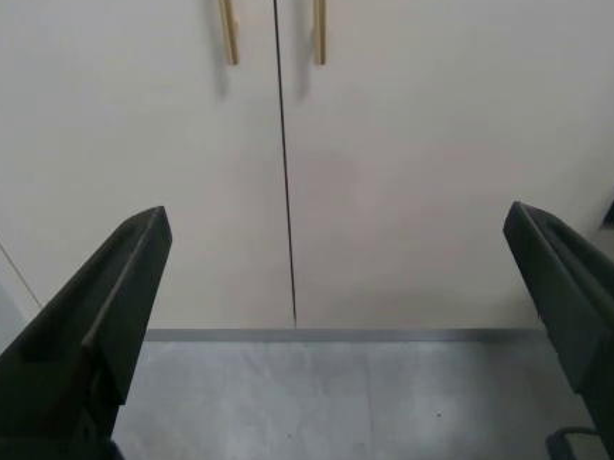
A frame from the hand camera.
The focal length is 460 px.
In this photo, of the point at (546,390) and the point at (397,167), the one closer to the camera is the point at (397,167).
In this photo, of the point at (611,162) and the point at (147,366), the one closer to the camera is the point at (611,162).
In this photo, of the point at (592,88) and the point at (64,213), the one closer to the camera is the point at (592,88).
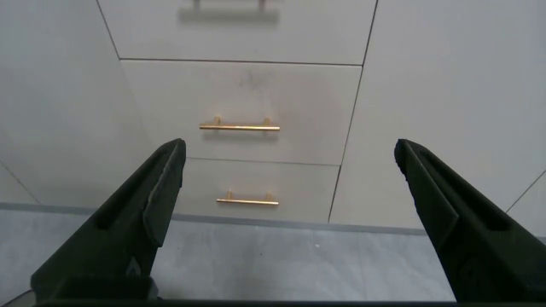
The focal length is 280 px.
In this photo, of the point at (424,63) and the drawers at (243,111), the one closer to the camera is the point at (424,63).
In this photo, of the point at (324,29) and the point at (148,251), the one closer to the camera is the point at (148,251).
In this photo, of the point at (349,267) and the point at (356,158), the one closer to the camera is the point at (356,158).
